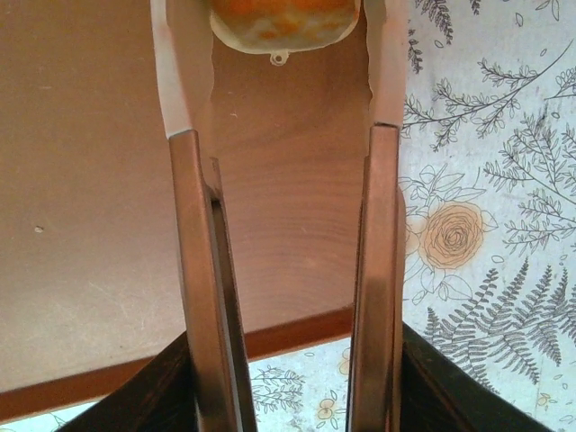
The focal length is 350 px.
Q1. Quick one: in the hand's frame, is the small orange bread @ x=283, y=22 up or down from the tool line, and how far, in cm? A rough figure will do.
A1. 8 up

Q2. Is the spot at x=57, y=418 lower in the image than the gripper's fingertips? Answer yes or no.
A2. yes

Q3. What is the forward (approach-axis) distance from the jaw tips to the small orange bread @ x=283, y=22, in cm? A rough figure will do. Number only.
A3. 6

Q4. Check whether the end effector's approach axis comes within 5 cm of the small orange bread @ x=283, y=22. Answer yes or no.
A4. no

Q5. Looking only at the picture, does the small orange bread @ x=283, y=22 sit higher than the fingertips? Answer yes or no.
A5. yes

